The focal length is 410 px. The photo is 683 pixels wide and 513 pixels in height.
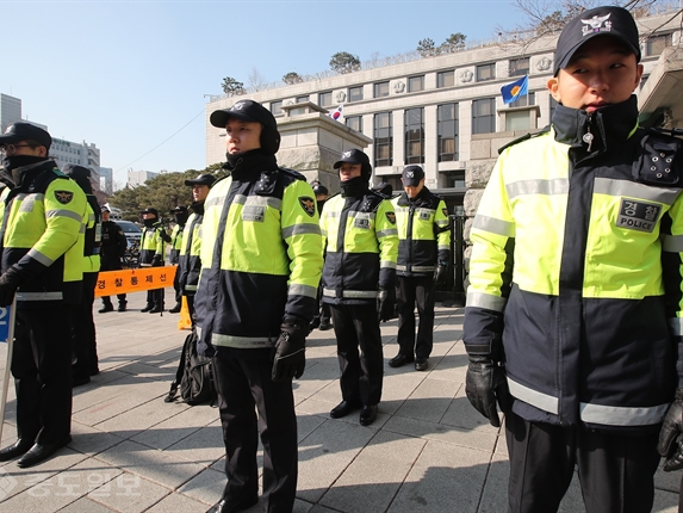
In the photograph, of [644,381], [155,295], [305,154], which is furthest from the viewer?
[155,295]

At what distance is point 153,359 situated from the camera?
5567mm

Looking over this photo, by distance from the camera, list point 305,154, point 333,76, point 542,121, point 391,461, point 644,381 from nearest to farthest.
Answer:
1. point 644,381
2. point 391,461
3. point 305,154
4. point 542,121
5. point 333,76

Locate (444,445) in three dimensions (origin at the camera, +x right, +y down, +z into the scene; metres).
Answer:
(0.78, 1.43, 3.05)

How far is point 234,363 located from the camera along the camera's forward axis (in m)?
2.43

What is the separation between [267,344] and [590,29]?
81.9 inches

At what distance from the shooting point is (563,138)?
1.53m

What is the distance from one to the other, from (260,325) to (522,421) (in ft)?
4.62

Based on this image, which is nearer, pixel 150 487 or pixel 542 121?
pixel 150 487

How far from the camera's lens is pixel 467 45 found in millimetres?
41967

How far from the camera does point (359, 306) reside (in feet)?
12.0

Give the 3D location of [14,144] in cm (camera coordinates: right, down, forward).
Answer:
(-254, -87, 326)

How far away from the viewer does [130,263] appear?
60.4 feet

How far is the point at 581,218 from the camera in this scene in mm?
1439

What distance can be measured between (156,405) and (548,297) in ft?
12.5

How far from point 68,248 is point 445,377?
382 centimetres

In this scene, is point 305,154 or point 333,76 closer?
point 305,154

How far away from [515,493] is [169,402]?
3.43 meters

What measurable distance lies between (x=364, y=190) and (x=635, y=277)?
2.78m

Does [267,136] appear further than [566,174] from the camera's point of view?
Yes

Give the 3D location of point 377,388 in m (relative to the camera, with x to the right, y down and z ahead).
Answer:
(0.32, 1.17, 3.58)

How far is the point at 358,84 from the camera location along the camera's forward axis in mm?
47019

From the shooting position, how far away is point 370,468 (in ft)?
9.19
